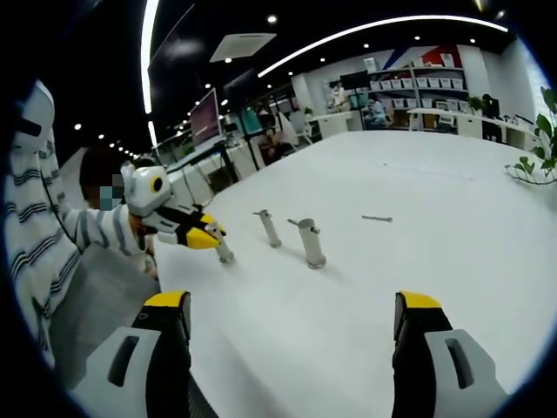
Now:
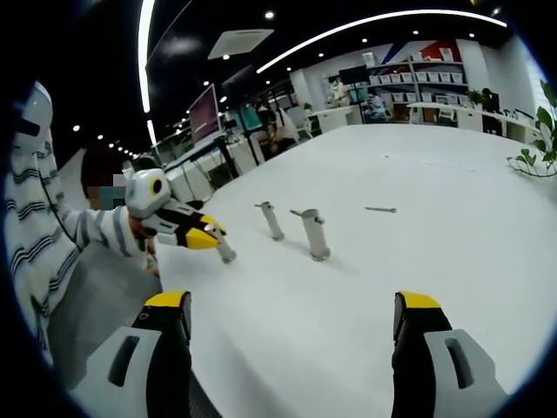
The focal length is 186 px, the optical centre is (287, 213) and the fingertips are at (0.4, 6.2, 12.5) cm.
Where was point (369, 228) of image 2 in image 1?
[365, 237]
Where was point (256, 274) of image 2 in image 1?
[254, 279]
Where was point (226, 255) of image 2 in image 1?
[225, 256]
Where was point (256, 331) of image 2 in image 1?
[254, 333]
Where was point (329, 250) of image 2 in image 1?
[325, 258]
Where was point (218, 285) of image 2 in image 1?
[217, 286]
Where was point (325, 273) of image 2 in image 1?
[321, 281]
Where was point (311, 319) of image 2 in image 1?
[306, 324]
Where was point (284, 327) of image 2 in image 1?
[281, 331]
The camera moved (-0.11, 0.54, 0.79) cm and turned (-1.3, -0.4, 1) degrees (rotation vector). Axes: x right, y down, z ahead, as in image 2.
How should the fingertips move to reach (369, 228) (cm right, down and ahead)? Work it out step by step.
In image 1: (365, 237)
Lens distortion: small
Corrected for the turn = (365, 237) rotated by (1.3, 0.4, -1) degrees = (367, 231)
Shift in y = 231 - 228 = 3 px, too small to triangulate
Depth by eye ≈ 24.2 cm
Right of the camera ≈ 11.5 cm
Down from the camera ≈ 2.1 cm
Offset = (right, down, depth) - fingertips = (11.5, 2.1, 24.2) - (0.4, 6.2, 12.5) = (11.1, -4.1, 11.7) cm
Is that point where the fingertips would close? no
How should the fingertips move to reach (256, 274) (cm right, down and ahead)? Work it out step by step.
In image 1: (254, 279)
Lens distortion: small
Corrected for the turn = (254, 279) rotated by (1.3, 0.4, -1) degrees = (257, 275)
Shift in x = 257 - 256 = 1 px, too small to triangulate
Depth by eye ≈ 23.5 cm
Right of the camera ≈ -4.1 cm
Down from the camera ≈ 8.1 cm
Offset = (right, down, depth) - fingertips = (-4.1, 8.1, 23.5) - (0.4, 6.2, 12.5) = (-4.5, 1.9, 11.0) cm
Is that point where the fingertips would close? no
